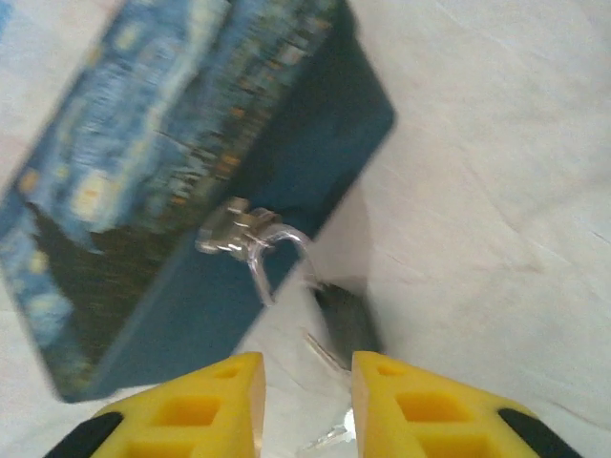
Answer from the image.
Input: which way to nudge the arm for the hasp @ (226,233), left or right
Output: left
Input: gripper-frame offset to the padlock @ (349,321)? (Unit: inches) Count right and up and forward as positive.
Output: (0.7, -1.3, 2.3)
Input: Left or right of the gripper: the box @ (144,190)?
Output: left
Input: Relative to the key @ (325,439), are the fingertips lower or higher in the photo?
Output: higher
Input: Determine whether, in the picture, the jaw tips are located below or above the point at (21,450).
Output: above
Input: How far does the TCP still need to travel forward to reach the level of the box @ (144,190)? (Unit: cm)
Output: 6.2
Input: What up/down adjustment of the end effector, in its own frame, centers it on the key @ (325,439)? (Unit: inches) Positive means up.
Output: -3.1
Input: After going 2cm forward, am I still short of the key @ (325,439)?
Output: yes
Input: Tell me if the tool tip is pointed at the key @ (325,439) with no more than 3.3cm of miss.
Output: no
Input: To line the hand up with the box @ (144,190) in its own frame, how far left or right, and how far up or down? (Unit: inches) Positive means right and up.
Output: (-2.3, 1.0)
